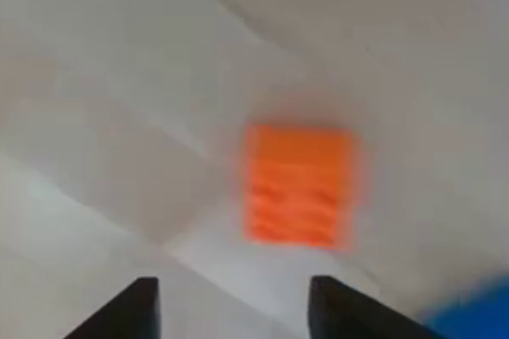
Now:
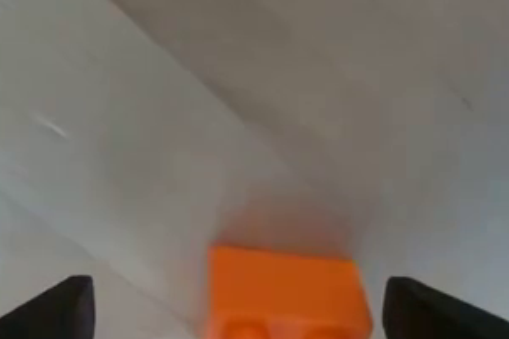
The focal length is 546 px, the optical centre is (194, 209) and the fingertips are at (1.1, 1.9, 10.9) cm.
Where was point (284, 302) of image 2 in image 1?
[299, 160]
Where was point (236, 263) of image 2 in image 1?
[266, 137]
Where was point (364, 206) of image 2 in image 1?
[348, 87]
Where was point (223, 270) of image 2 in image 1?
[258, 142]
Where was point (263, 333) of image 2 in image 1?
[286, 181]
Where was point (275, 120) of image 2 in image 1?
[286, 35]
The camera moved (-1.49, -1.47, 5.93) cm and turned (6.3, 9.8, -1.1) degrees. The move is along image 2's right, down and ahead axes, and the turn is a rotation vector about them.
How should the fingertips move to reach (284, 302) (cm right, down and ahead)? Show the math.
In image 1: (299, 160)
Lens distortion: small
With the camera's turn undone = (299, 160) rotated by (-6.3, -9.8, 1.1) degrees = (204, 222)
Shift in x = 204 - 284 = -80 px
Pixels from centre = 204 - 194 = 10 px
Depth = (focal length * move right - pixels from centre * move ahead) / shift = (546 * (-1.49) - 10 * 5.93) / (-80) = (-813.54 - 59.3) / (-80) = -872.84 / (-80) = 10.9 cm
Right of the camera = (x - centre x) * depth / focal length = (284 - 194) * 10.9 / 546 = 1.8 cm
Down from the camera = (y - centre y) * depth / focal length = (302 - 209) * 10.9 / 546 = 1.9 cm
From the fingertips = (right, down, depth) - fingertips = (1.8, 1.9, 10.9) - (1.1, 1.9, 10.9) = (0.7, 0.0, 0.0) cm
Would closing now pinch that exact spot? yes
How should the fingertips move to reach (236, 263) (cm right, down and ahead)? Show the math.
In image 1: (266, 137)
Lens distortion: small
With the camera's turn undone = (266, 137) rotated by (-6.3, -9.8, 1.1) degrees = (173, 198)
Shift in y = 198 - 263 = -65 px
Pixels from centre = 198 - 209 = -11 px
Depth = (focal length * move down - pixels from centre * move ahead) / shift = (546 * (-1.47) - (-11) * 5.93) / (-65) = (-802.62 - (-65.23)) / (-65) = -737.39 / (-65) = 11.3 cm
Right of the camera = (x - centre x) * depth / focal length = (236 - 194) * 11.3 / 546 = 0.9 cm
Down from the camera = (y - centre y) * depth / focal length = (263 - 209) * 11.3 / 546 = 1.1 cm
From the fingertips = (right, down, depth) - fingertips = (0.9, 1.1, 11.3) - (1.1, 1.9, 10.9) = (-0.2, -0.8, 0.4) cm
Would closing now pinch that exact spot? maybe
